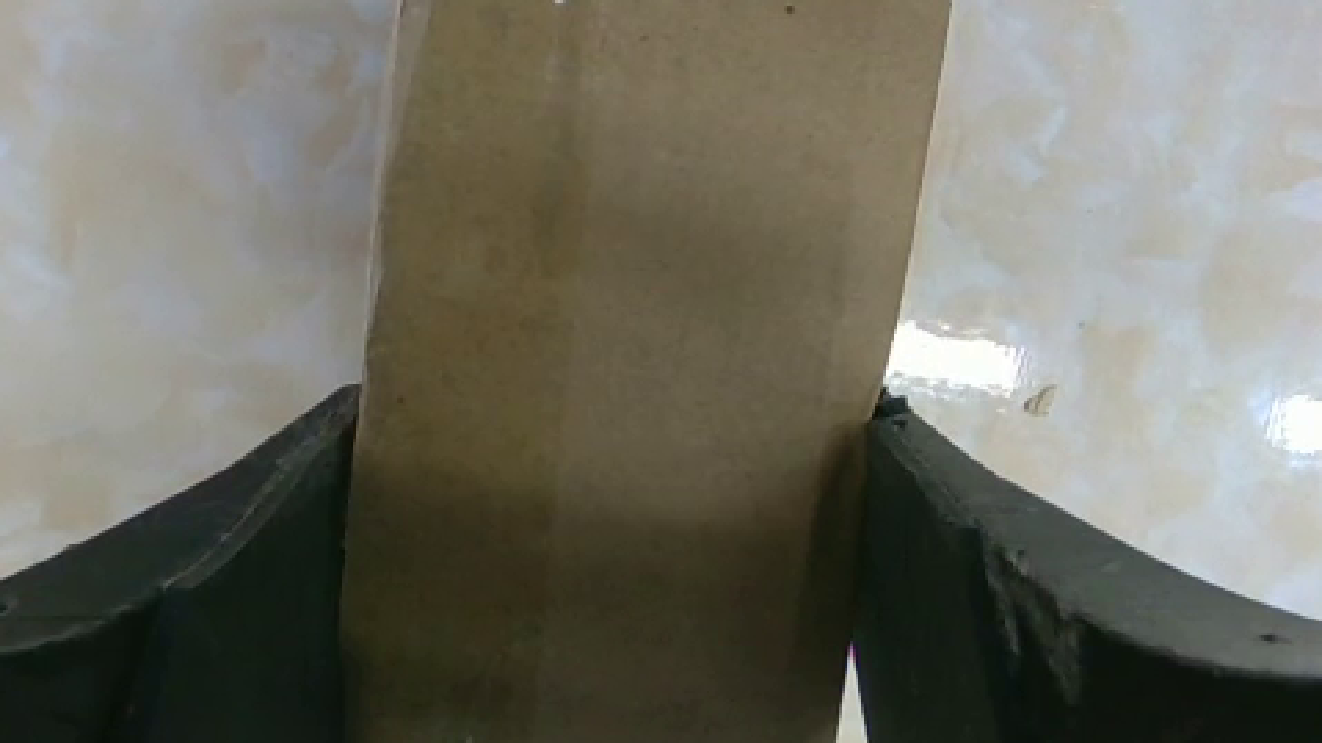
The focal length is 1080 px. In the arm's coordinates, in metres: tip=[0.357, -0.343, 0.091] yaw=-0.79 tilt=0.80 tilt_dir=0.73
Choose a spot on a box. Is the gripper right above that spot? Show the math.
Box: pixel (661, 111)
Spot straight below the gripper: (606, 411)
Error right in the picture ≈ 0.005 m
Error up in the picture ≈ 0.038 m
Picture right, in the arm's axes = (cos(yaw), sin(yaw)) = (cos(-0.79), sin(-0.79)) = (0.704, -0.710)
Picture up, in the arm's axes = (-sin(yaw), cos(yaw)) = (0.710, 0.704)
Move = error right × picture right + error up × picture up = 0.005 × (0.704, -0.710) + 0.038 × (0.710, 0.704) = (0.030, 0.023) m
New position = tip + move = (0.357, -0.343) + (0.030, 0.023) = (0.387, -0.320) m
Distance to move = √(0.030² + 0.023²) = 0.038 m
Lined up (within 0.02 m)? 0.038 ≥ 0.02, so no
